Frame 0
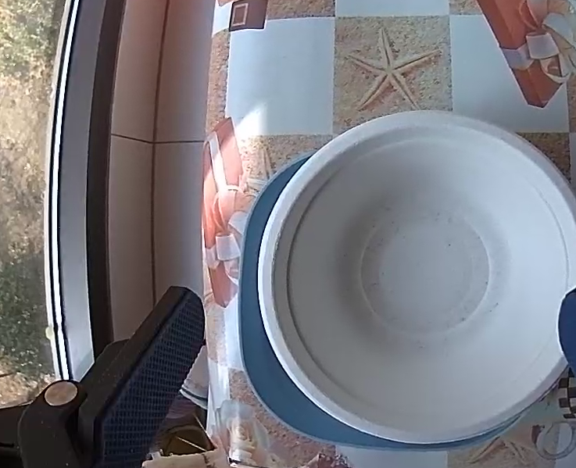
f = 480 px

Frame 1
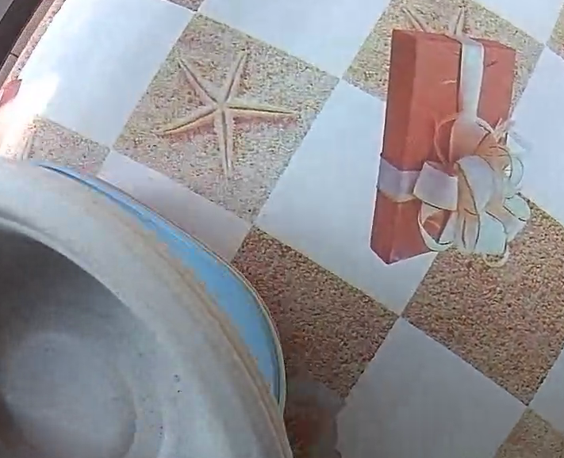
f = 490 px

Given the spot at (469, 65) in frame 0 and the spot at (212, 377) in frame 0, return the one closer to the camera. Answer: the spot at (469, 65) in frame 0
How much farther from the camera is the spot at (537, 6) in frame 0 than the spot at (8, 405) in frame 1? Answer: 99 millimeters
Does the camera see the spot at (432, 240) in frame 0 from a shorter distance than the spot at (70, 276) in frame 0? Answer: yes
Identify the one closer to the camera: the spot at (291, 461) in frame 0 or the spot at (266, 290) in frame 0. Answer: the spot at (266, 290) in frame 0
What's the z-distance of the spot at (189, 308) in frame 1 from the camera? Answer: 70 millimeters
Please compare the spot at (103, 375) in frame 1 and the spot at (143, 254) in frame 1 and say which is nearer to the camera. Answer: the spot at (143, 254) in frame 1
